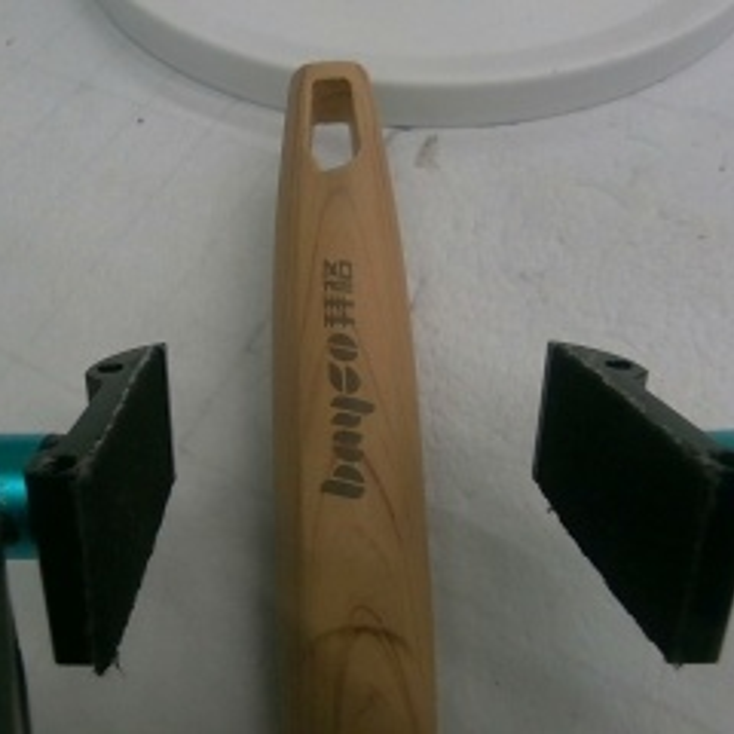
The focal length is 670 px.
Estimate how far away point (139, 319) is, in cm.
13.5
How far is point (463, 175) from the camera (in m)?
0.149
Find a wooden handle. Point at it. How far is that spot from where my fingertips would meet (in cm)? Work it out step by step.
Where the fingertips would meet: pixel (339, 405), depth ≈ 11.2 cm
Wooden handle: pixel (347, 444), depth ≈ 9.7 cm
Ahead = object depth - fingertip depth = 9.7 - 11.2 = -1.5 cm
Right of the fingertips ≈ 0.0 cm
Down from the fingertips ≈ 0.5 cm
Total distance = sqrt(ahead^2 + right^2 + down^2) = sqrt((-1.5)^2 + 0.0^2 + 0.5^2) = 1.6 cm
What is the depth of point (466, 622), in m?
0.104
